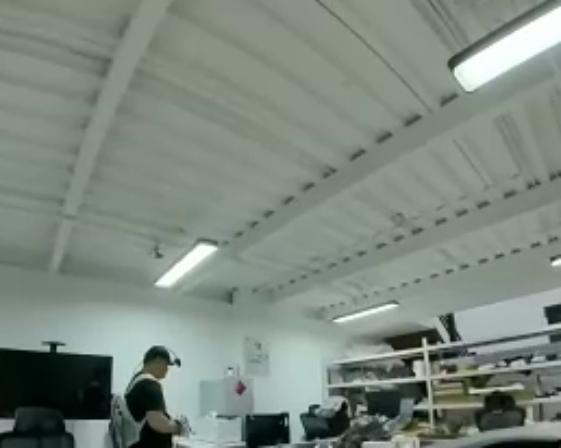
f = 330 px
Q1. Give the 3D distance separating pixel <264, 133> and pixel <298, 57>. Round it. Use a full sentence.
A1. The distance of pixel <264, 133> from pixel <298, 57> is about 64 cm.

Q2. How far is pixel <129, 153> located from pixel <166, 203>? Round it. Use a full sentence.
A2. Between pixel <129, 153> and pixel <166, 203>, the distance is 66 cm.

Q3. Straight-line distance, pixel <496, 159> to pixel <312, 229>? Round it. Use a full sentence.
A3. The direct distance between pixel <496, 159> and pixel <312, 229> works out to 191 cm.

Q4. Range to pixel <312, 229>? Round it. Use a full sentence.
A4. Pixel <312, 229> has a depth from the camera of 357 cm.

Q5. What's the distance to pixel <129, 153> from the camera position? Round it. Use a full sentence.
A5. The image puts pixel <129, 153> at a depth of 241 cm.

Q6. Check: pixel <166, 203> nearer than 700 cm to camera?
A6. Yes

